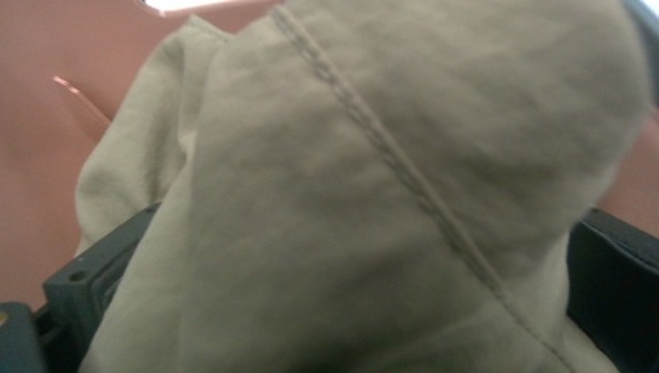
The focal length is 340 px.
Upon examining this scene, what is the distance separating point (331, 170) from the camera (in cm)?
5.6

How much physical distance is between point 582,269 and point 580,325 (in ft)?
0.04

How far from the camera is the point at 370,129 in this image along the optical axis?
2.16 inches

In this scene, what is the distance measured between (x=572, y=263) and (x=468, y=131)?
4.6 centimetres

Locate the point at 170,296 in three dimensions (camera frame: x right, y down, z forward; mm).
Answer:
(-29, 20, 61)

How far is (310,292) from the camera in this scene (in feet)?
0.18

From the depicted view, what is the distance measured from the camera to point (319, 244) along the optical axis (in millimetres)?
55

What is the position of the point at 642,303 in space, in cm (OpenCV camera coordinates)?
(5.8, 2.2, 6.2)

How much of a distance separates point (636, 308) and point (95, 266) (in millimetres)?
101

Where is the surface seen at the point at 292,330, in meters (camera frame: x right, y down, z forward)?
(-0.006, 0.024, 0.056)

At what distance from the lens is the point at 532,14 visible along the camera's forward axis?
60 mm

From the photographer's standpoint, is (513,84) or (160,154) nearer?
(513,84)

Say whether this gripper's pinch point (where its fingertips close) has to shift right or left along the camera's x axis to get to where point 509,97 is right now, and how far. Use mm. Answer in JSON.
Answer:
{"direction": "right", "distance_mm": 21}

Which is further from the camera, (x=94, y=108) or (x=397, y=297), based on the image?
(x=94, y=108)

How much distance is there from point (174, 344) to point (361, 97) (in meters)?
0.05

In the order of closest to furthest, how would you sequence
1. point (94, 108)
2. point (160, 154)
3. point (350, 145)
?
point (350, 145), point (160, 154), point (94, 108)

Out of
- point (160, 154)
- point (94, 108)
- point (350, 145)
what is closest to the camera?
point (350, 145)

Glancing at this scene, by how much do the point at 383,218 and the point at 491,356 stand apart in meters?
0.03

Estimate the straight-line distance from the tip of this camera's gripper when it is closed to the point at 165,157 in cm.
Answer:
7.0

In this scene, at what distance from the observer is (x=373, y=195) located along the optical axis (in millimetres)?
55

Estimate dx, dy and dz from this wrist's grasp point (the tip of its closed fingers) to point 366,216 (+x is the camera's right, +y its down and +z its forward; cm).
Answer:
(-0.4, -0.3, -5.8)

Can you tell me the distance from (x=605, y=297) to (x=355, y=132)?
0.205 ft

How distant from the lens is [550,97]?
59 millimetres

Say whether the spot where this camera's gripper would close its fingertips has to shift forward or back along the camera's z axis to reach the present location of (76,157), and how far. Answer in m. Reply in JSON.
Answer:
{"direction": "forward", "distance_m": 0.027}

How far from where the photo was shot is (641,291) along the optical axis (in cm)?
6.2

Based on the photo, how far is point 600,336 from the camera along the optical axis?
6.9cm

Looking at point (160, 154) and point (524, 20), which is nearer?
point (524, 20)
